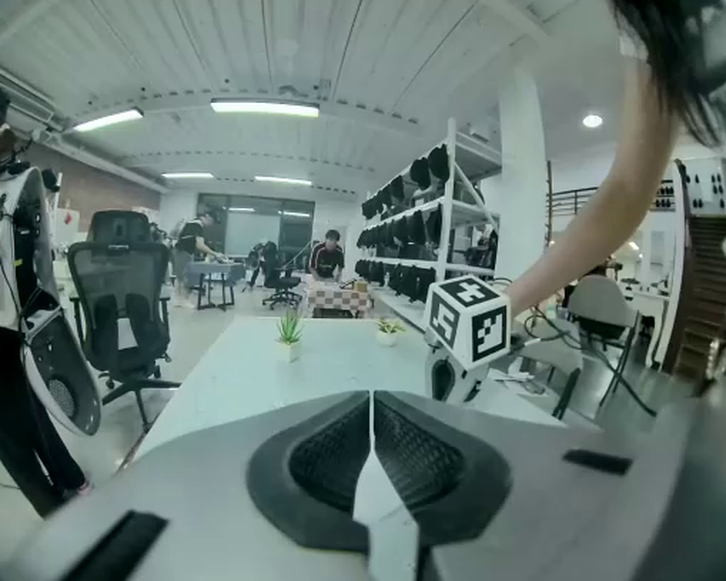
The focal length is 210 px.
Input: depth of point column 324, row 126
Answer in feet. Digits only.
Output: 9.2
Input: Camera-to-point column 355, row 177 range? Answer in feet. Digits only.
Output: 15.6
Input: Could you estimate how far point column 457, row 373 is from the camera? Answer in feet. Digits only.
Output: 0.8
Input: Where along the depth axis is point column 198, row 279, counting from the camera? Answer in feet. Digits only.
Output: 10.2
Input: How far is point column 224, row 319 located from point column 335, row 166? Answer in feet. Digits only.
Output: 12.7
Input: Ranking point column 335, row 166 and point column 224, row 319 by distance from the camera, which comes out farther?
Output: point column 335, row 166
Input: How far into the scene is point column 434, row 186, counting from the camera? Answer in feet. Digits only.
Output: 5.0
